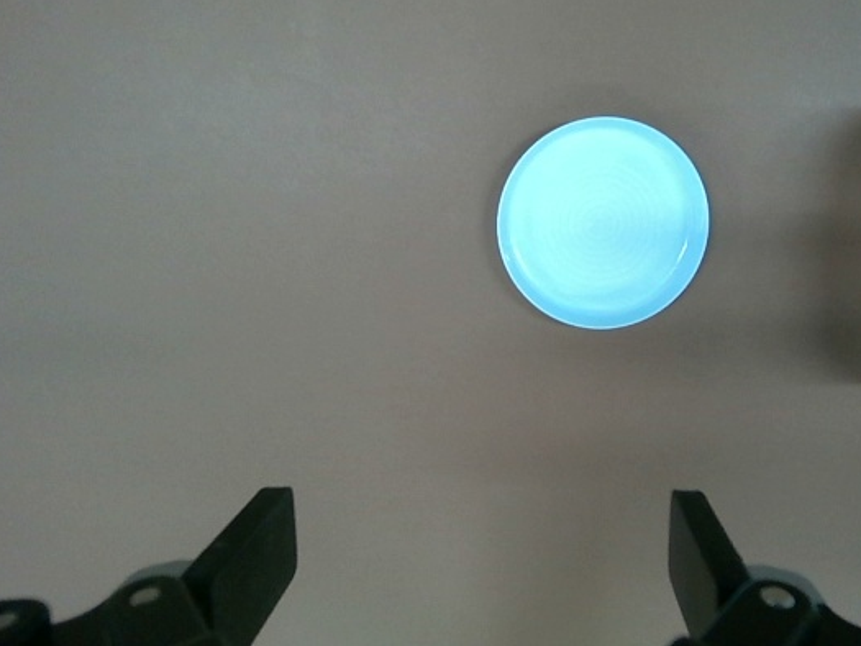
[INFO] up/down move to align with the blue plate @ (602,222) (tool frame): Up 0.083 m.
[INFO] sideways alignment to the blue plate @ (602,222): Right 0.082 m.
